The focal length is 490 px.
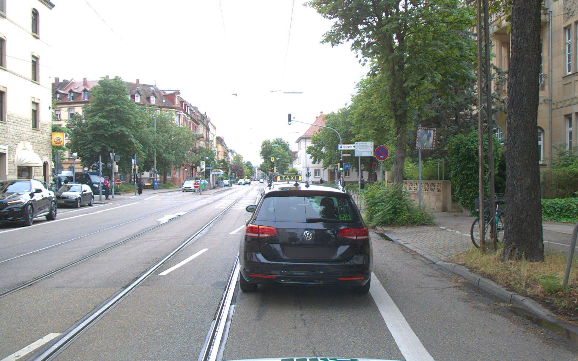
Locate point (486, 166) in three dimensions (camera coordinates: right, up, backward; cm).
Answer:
(371, 20, -939)

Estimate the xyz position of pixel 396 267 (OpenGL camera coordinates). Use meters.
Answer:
(1.91, -1.60, -9.04)

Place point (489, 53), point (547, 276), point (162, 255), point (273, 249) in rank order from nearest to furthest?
point (273, 249), point (547, 276), point (489, 53), point (162, 255)

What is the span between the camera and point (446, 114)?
22421 millimetres

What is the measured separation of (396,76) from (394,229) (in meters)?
5.11

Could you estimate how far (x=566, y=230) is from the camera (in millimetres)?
13760

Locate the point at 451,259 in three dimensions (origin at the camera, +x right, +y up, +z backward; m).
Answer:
(3.13, -1.55, -9.63)

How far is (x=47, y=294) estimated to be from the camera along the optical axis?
6.62 m

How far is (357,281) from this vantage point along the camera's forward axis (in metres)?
5.69

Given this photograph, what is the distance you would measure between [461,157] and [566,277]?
12.8 metres

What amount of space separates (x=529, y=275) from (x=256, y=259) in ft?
14.2

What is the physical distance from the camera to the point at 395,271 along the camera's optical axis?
339 inches

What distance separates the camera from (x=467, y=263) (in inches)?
345

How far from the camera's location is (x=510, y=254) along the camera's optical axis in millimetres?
8302

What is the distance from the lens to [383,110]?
57.9 feet

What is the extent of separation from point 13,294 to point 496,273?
7141 millimetres

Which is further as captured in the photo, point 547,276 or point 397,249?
point 397,249

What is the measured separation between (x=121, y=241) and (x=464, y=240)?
8.90m

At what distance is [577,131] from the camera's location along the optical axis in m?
22.6

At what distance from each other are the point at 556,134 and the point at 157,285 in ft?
74.7

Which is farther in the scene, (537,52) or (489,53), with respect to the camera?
(489,53)

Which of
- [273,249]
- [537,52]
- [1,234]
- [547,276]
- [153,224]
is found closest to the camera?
[273,249]

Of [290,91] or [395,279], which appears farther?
[290,91]
